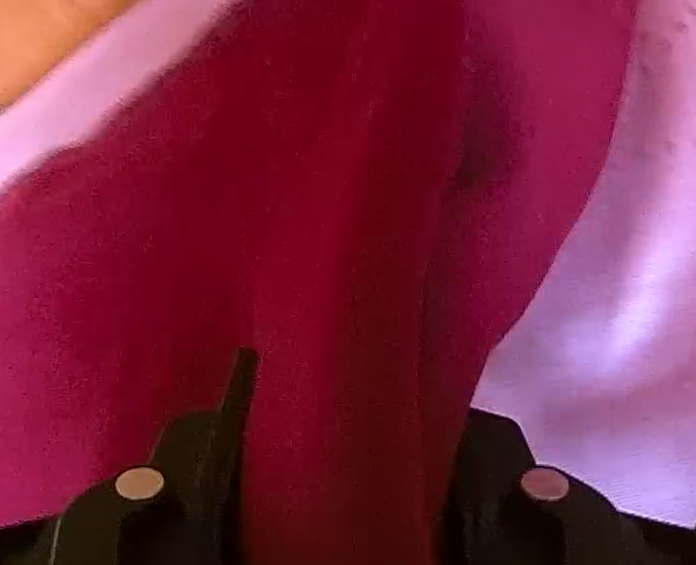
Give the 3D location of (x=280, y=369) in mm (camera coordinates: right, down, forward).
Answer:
(-10, 14, 95)

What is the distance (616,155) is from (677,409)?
0.237ft

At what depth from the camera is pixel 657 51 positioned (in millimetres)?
162

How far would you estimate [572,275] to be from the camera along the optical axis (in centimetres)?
15.4

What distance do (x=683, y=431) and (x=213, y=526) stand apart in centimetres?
10.5

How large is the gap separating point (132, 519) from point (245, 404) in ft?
0.092

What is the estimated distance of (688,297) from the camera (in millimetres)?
134

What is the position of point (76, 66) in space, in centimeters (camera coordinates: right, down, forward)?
(-24.8, -19.3, 50.1)

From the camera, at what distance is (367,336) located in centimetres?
9.0

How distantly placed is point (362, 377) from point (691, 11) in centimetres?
16.2

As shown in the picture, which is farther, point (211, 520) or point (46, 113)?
point (46, 113)

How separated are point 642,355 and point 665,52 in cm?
9.3

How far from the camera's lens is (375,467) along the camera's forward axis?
80 millimetres

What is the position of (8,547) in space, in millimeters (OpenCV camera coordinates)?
(-47, 38, 72)

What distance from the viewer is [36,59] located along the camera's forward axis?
0.585 m

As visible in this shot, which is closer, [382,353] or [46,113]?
[382,353]

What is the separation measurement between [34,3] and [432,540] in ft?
2.049

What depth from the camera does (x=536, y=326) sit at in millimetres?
155

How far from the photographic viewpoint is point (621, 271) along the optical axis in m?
0.147

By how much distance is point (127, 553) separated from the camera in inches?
2.71
